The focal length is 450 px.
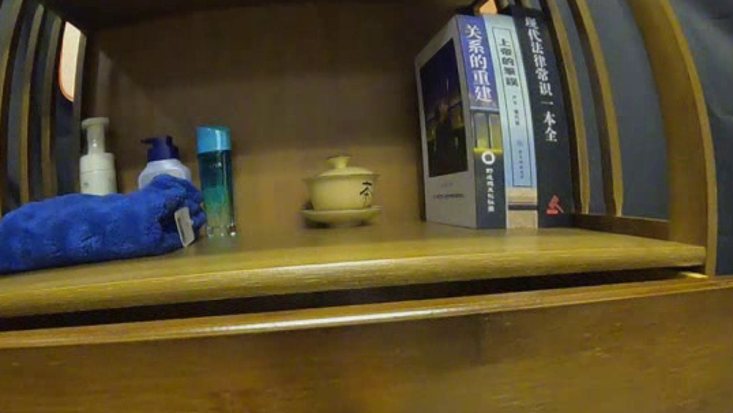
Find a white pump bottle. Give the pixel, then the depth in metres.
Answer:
(98,158), 0.516 metres

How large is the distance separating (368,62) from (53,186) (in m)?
0.456

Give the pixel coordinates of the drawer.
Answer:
(303, 410)

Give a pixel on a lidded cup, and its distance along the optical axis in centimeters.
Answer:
[342, 188], 51.0 centimeters

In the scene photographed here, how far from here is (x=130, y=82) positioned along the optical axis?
0.572 metres

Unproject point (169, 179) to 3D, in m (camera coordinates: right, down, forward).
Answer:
(-0.207, -0.043, 0.448)

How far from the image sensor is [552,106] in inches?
17.10

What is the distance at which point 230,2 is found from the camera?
58.0 centimetres

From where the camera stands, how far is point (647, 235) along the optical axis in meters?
0.325

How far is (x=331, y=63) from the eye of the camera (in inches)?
24.13

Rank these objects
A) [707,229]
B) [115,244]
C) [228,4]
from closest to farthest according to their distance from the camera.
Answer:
[707,229] < [115,244] < [228,4]

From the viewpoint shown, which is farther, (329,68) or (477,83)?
(329,68)

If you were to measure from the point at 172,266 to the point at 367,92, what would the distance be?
17.62 inches

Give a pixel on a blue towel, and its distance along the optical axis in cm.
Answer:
(86, 226), 30.9 cm

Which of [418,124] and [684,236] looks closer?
[684,236]

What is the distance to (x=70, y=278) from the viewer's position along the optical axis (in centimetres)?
23.1

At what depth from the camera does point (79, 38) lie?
1.742 feet

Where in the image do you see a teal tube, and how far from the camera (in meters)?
[215,179], 0.535 meters

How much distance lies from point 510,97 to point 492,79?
0.026 m

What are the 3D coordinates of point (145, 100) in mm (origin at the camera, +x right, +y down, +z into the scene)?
(-305, -194, 574)

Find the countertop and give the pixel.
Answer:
(290, 266)

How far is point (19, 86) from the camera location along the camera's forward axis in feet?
1.243

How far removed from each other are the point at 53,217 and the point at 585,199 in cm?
49.6
